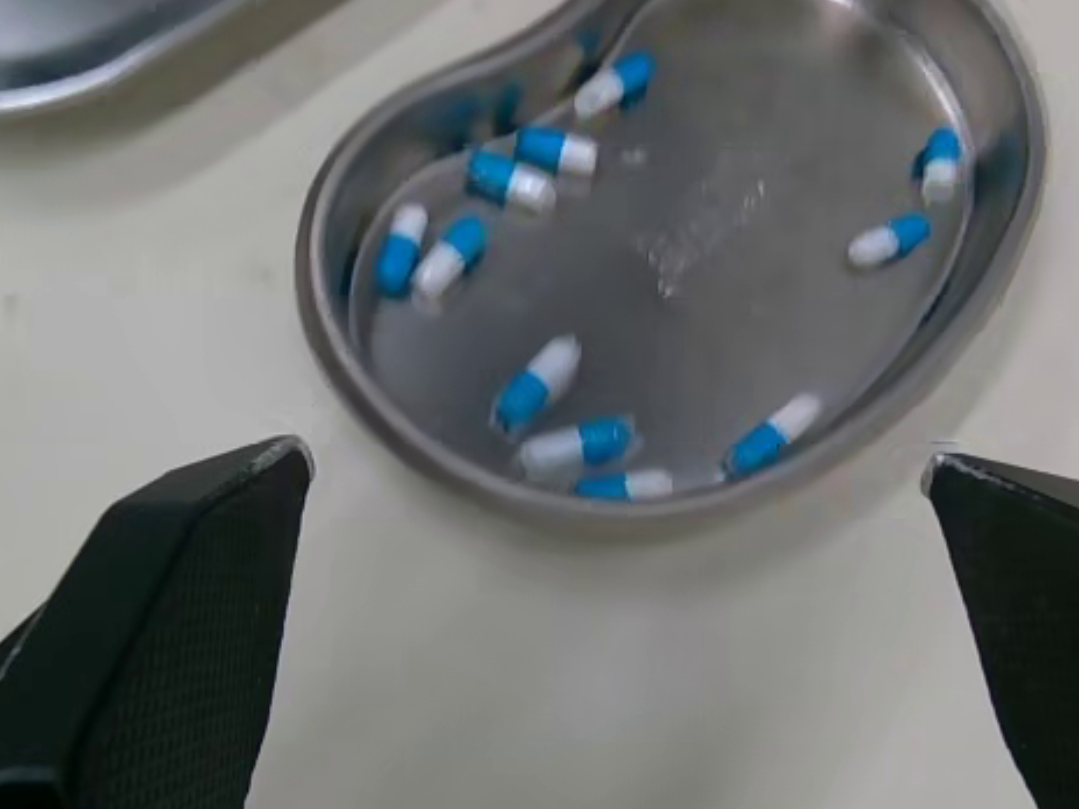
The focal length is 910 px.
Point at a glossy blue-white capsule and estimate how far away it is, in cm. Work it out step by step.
Location: (566, 152)
Endpoints: (518, 142), (597, 161)
Size in pixels = √((597 − 518)² + (161 − 142)²) = 81 px
Actual size ≈ 1.8 cm
Depth = focal length × actual size ÷ size in pixels = 910 × 1.8 ÷ 81 = 20.2 cm
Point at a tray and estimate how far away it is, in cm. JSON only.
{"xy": [815, 36], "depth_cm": 22.1}
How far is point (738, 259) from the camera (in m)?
0.200
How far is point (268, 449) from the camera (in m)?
0.097
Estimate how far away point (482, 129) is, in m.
0.199
